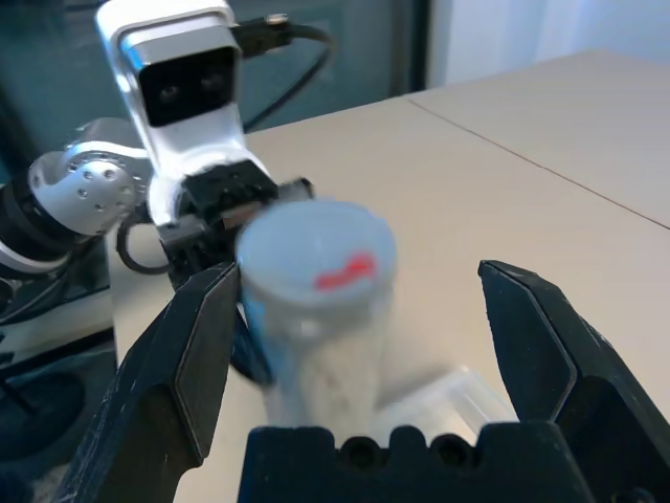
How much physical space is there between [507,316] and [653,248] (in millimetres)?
464

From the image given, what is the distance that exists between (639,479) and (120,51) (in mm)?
203

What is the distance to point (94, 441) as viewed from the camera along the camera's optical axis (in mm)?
65

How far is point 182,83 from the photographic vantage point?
18.0 cm

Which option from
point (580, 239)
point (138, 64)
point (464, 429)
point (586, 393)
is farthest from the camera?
point (580, 239)

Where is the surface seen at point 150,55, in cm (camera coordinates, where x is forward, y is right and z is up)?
(16.5, -7.2, 7.9)

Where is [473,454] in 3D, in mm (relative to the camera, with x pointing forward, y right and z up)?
(62, 22, -31)

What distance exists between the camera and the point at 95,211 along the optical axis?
29.4 cm

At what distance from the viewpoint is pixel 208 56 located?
17.7 centimetres

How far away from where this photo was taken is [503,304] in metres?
0.111

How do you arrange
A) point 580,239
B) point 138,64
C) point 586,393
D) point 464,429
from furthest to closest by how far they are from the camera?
point 580,239
point 464,429
point 138,64
point 586,393

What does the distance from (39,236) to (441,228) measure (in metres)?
0.407

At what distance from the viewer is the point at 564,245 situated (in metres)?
0.466

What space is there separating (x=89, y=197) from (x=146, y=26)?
0.518ft

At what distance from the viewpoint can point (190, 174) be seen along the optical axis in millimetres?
212

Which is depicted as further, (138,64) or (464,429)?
(464,429)

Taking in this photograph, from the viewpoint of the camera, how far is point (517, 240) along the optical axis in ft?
1.576

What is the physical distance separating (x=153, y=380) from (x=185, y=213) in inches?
5.54

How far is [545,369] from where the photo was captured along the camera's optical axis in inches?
3.48

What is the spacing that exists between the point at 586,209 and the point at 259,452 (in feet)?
1.884

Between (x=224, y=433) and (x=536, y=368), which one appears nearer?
(x=536, y=368)

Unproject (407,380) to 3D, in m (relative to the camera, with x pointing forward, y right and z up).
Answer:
(0.341, 0.065, -0.107)

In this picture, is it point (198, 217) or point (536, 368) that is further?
point (198, 217)
